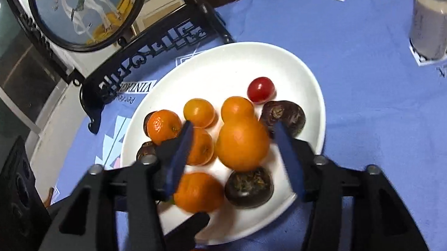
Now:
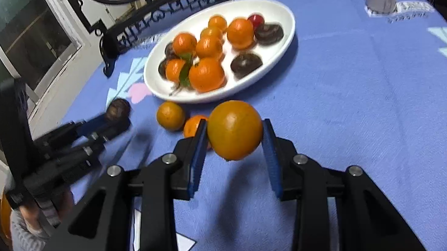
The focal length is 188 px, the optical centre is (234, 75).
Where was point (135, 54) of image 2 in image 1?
[119, 108]
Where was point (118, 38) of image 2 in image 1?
[100, 86]
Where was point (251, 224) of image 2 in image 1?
out of view
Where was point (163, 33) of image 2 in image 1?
[148, 81]
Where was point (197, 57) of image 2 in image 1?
hidden
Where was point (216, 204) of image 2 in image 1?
out of view
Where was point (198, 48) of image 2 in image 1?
hidden
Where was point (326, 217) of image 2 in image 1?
on the gripper
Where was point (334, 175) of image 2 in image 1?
on the gripper
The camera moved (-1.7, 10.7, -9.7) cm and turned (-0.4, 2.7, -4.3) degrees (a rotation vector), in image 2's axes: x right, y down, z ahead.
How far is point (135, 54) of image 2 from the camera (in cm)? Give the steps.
Same point in image 1: (119, 108)
Lens distortion: too large to triangulate
Depth by eye ≈ 44.3 cm
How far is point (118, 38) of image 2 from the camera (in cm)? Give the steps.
Same point in image 1: (100, 86)
Lens distortion: too large to triangulate
Depth by eye ≈ 45.5 cm
